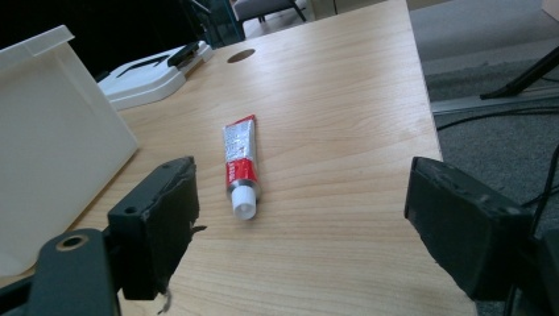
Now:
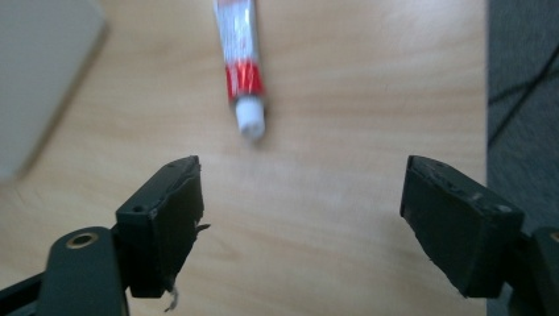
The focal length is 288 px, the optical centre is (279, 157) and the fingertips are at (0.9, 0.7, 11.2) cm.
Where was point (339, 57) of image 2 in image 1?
[320, 155]
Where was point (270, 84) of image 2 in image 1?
[263, 180]
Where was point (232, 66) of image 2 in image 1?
[231, 164]
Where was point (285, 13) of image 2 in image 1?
[279, 131]
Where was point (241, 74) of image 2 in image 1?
[238, 168]
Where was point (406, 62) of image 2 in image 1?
[375, 153]
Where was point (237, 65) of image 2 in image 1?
[236, 162]
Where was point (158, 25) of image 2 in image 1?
[178, 147]
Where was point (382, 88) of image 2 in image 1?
[357, 174]
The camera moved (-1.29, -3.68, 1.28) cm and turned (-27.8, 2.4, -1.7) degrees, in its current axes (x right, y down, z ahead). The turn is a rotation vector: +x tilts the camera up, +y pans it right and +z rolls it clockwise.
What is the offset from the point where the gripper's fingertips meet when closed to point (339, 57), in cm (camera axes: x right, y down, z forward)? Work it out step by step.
Match in image 1: (320, 155)
Lens distortion: small
Corrected for the turn = (320, 155) rotated by (27.8, -2.4, 1.7) degrees = (314, 4)
Shift in y = 4 - 57 = -53 px
Pixels from centre = 4 - 157 = -153 px
Depth = (focal length * move down - pixels from centre * move ahead) / shift = (288 * (-3.68) - (-153) * 1.28) / (-53) = (-1059.84 - (-195.84)) / (-53) = -864 / (-53) = 16.3 cm
Right of the camera = (x - centre x) * depth / focal length = (339 - 279) * 16.3 / 288 = 3.4 cm
Down from the camera = (y - centre y) * depth / focal length = (57 - 157) * 16.3 / 288 = -5.7 cm
From the fingertips = (right, down, depth) - fingertips = (3.4, -5.7, 16.3) - (0.9, 0.7, 11.2) = (2.5, -6.4, 5.1) cm
Between the fingers? no
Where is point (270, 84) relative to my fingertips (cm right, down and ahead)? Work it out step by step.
Match in image 1: (263, 180)
Lens distortion: small
Corrected for the turn = (263, 180) rotated by (27.8, -2.4, 1.7) degrees = (250, 32)
Shift in y = 32 - 84 = -52 px
Pixels from centre = 32 - 157 = -125 px
Depth = (focal length * move down - pixels from centre * move ahead) / shift = (288 * (-3.68) - (-125) * 1.28) / (-52) = (-1059.84 - (-160)) / (-52) = -899.84 / (-52) = 17.3 cm
Right of the camera = (x - centre x) * depth / focal length = (270 - 279) * 17.3 / 288 = -0.5 cm
Down from the camera = (y - centre y) * depth / focal length = (84 - 157) * 17.3 / 288 = -4.4 cm
From the fingertips = (right, down, depth) - fingertips = (-0.5, -4.4, 17.3) - (0.9, 0.7, 11.2) = (-1.4, -5.1, 6.1) cm
Between the fingers? no
